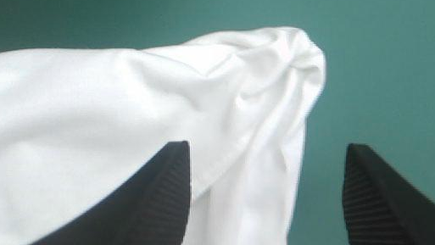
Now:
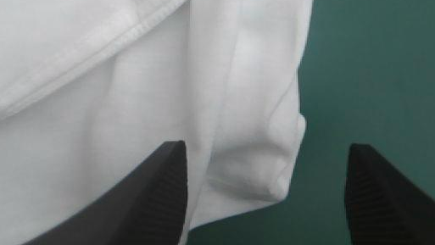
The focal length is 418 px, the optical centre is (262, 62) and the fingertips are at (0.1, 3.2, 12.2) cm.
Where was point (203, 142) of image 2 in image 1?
out of view
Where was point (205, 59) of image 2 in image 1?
[219, 234]
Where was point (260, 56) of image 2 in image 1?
[259, 229]
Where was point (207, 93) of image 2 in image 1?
out of view
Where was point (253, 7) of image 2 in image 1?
[254, 193]
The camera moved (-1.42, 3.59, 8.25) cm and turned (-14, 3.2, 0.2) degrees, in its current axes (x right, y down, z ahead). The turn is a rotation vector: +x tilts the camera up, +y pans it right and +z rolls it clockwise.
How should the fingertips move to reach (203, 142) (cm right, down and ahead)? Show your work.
Same point in image 1: out of view, so can't triangulate
Estimated depth ≈ 15.3 cm
Right of the camera = (x − centre x) × depth ÷ focal length = (203 − 262) × 15.3 ÷ 418 = -2.2 cm
Down from the camera = (y − centre y) × depth ÷ focal length = (142 − 62) × 15.3 ÷ 418 = 2.9 cm
From the fingertips = (right, down, depth) − fingertips = (-2.2, 2.9, 15.3) − (0.1, 3.2, 12.2) = (-2.3, -0.3, 3.1) cm
Would the fingertips close on that exact spot? no
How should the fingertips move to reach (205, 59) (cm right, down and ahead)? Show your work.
Same point in image 1: (219, 234)
Lens distortion: small
With the camera's turn undone = (219, 234) rotated by (14, -3.2, -0.2) degrees = (199, 124)
Parallax in y = 124 − 59 = 65 px
Pixels from centre = 124 − 62 = 62 px
Depth = (focal length × move down − pixels from centre × move ahead) ÷ parallax = (418 × 3.59 − 62 × 8.25) ÷ 65 = (1500.62 − 511.5) ÷ 65 = 989.12 ÷ 65 = 15.2 cm
Right of the camera = (x − centre x) × depth ÷ focal length = (205 − 262) × 15.2 ÷ 418 = -2.1 cm
Down from the camera = (y − centre y) × depth ÷ focal length = (59 − 62) × 15.2 ÷ 418 = -0.1 cm
From the fingertips = (right, down, depth) − fingertips = (-2.1, -0.1, 15.2) − (0.1, 3.2, 12.2) = (-2.2, -3.3, 3.0) cm
Would the fingertips close on that exact spot? no
